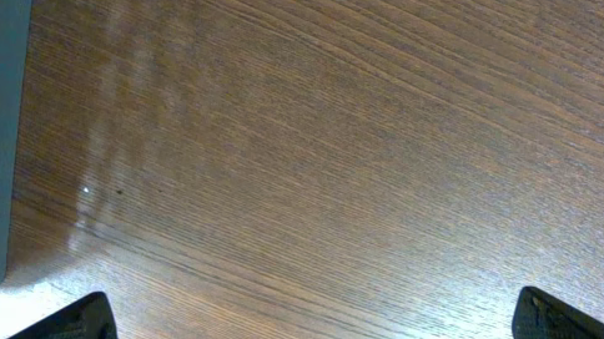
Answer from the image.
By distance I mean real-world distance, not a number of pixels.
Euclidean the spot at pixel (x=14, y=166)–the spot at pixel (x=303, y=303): 8.0 inches
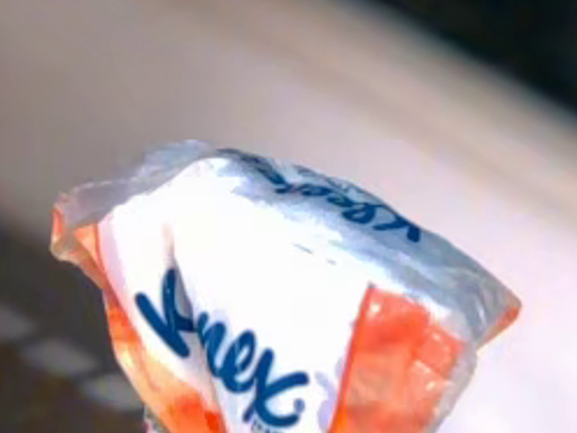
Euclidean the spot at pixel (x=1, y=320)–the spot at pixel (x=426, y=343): 13.5 inches
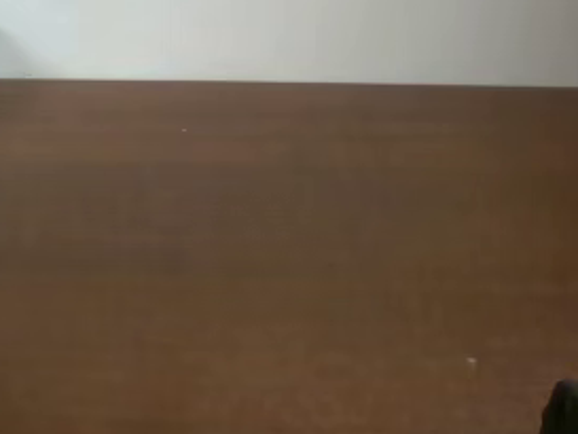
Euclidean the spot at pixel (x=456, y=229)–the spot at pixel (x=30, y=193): 10.9 inches
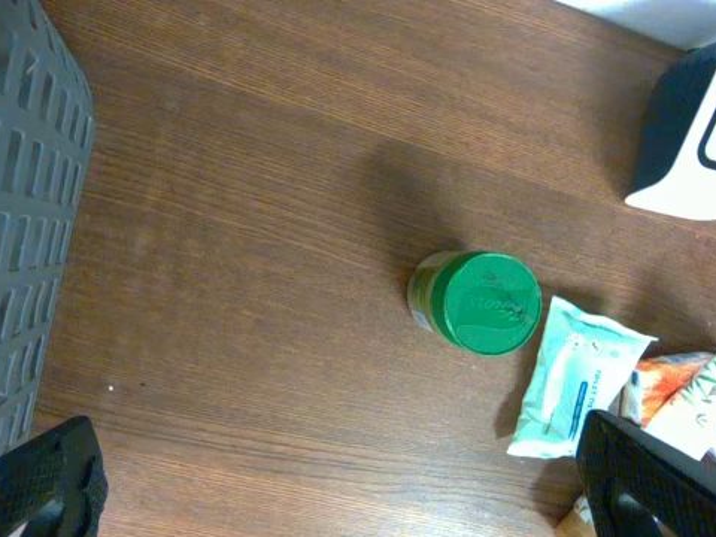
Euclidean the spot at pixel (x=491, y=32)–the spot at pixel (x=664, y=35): 5.9 inches
